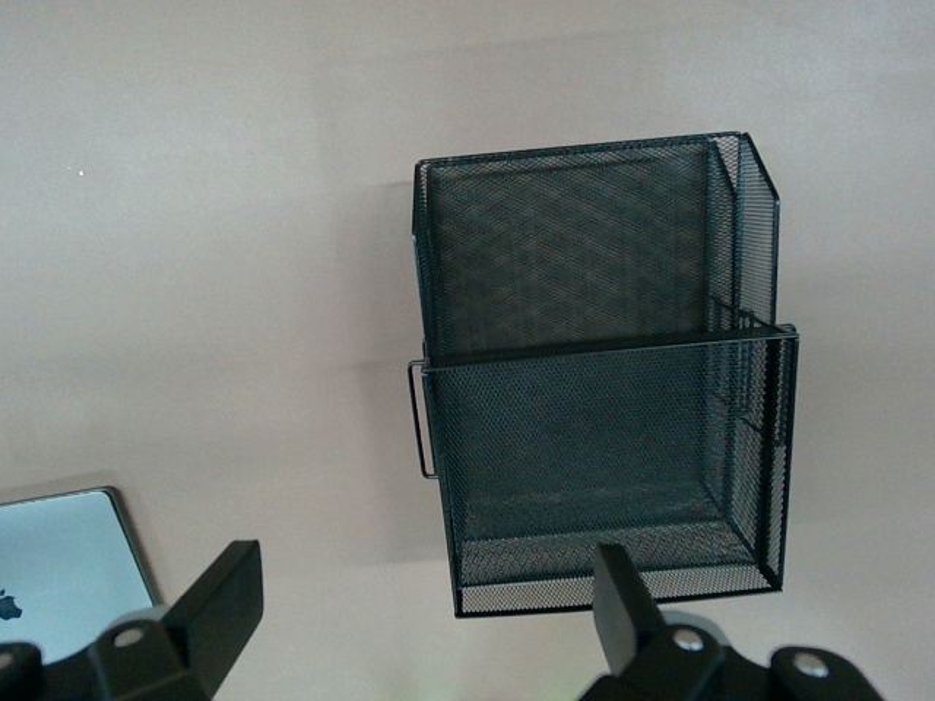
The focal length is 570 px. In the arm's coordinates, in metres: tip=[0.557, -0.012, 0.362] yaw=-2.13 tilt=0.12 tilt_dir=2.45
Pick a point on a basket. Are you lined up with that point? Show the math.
Basket: at (615, 234)
Spot straight below the gripper: (456, 368)
Offset right in the picture: about 0.135 m
Offset up in the picture: about 0.080 m
Picture right, in the arm's axes = (cos(yaw), sin(yaw)) = (cos(-2.13), sin(-2.13)) = (-0.531, -0.848)
Picture up, in the arm's axes = (-sin(yaw), cos(yaw)) = (0.848, -0.531)
Move = offset right * picture right + offset up * picture up = 0.135 * (-0.531, -0.848) + 0.080 * (0.848, -0.531) = (-0.004, -0.157) m
New position = tip + move = (0.557, -0.012) + (-0.004, -0.157) = (0.553, -0.169) m
Length of the move = sqrt((-0.004)^2 + (-0.157)^2) = 0.157 m
Lined up (within 0.02 m)? 0.157 >= 0.02, so no
